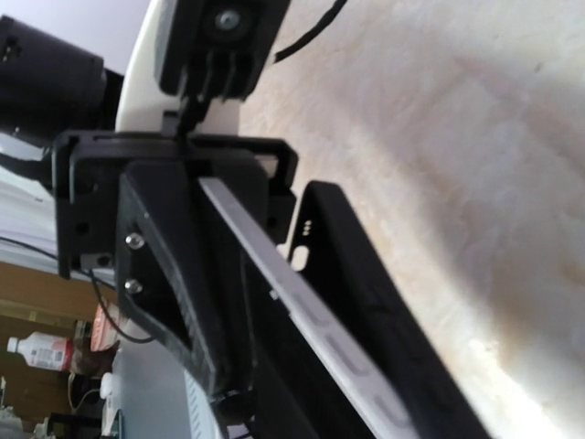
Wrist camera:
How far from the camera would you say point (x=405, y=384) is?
0.075 m
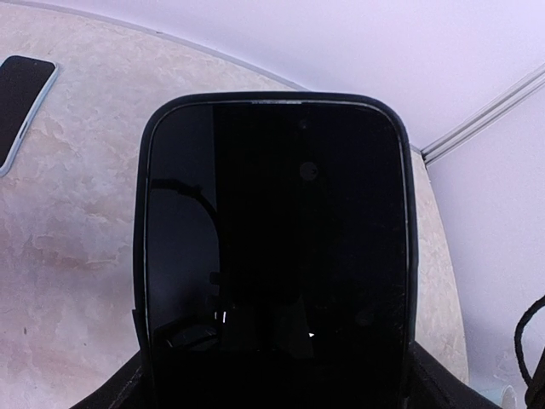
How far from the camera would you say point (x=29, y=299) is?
0.171 m
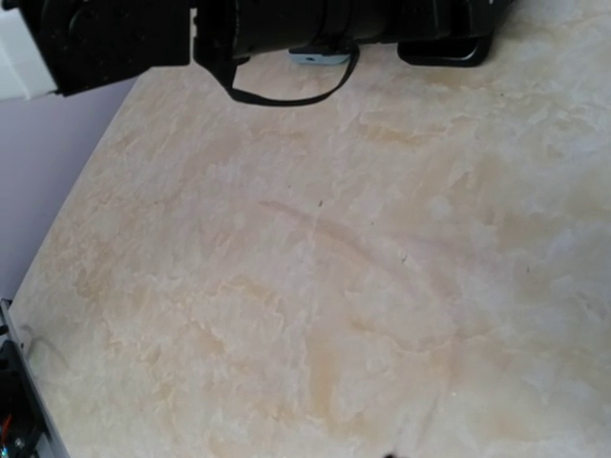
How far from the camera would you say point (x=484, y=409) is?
0.220 m
